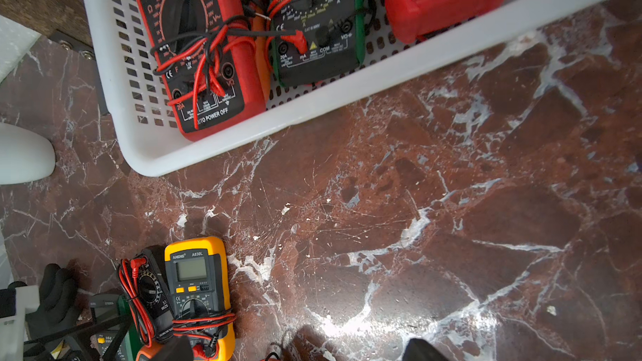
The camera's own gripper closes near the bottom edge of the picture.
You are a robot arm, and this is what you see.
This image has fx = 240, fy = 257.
TCP lateral offset to the basket at (386, 79) (cm)	4.6 to the right
wrist frame vert delta from the gripper axis to the basket at (386, 79) (cm)	9.1 up
